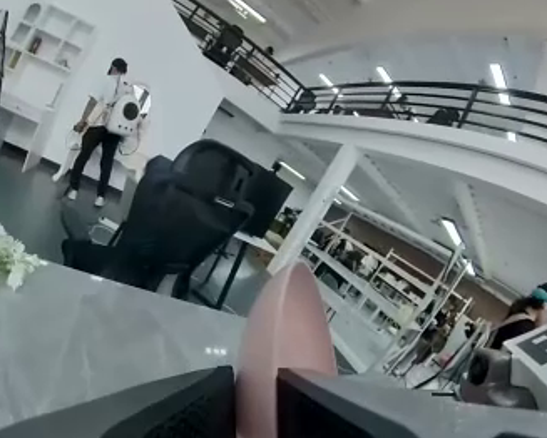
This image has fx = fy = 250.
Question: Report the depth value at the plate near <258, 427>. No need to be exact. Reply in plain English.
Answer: From the lens, the plate near <258, 427> is about 0.08 m away.

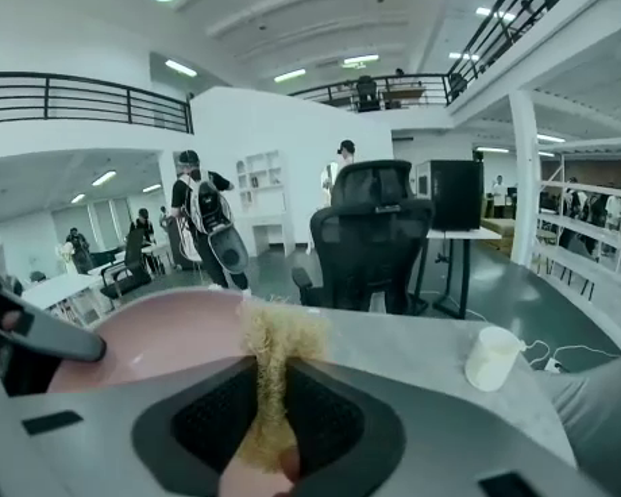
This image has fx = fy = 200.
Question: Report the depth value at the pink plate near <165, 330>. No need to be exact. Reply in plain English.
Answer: From the lens, the pink plate near <165, 330> is about 0.15 m away.

